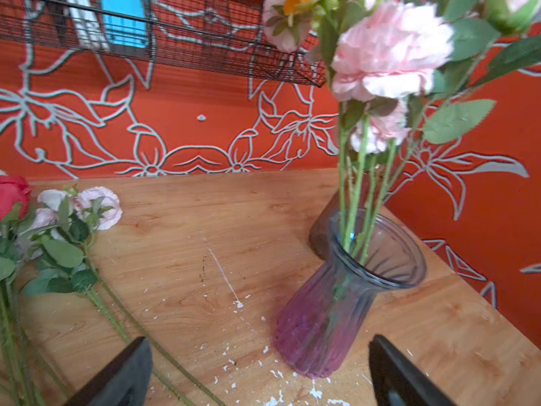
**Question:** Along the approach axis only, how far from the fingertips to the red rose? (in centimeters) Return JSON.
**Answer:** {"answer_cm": 21.6}

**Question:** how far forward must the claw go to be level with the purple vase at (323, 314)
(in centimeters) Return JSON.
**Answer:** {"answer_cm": 14.0}

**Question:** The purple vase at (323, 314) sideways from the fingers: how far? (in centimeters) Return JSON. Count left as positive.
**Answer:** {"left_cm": -7.8}

